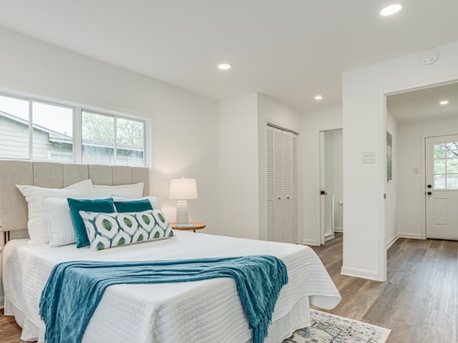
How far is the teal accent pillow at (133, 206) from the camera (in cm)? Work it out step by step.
Endpoints: (114, 206), (151, 204)
Real size ≈ 34.0 cm
Size in pixels = sqrt((151 - 114)^2 + (206 - 204)^2) = 37 px
Focal length ≈ 310 px
Distance from the camera = focal length * real size / size in pixels = 310 * 34.0 / 37 = 284.9 cm
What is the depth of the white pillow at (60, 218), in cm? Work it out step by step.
Endpoints: (55, 197), (63, 245)
Real size ≈ 38.7 cm
Size in pixels = sqrt((63 - 55)^2 + (245 - 197)^2) = 49 px
Distance from the camera = focal length * real size / size in pixels = 310 * 38.7 / 49 = 244.8 cm
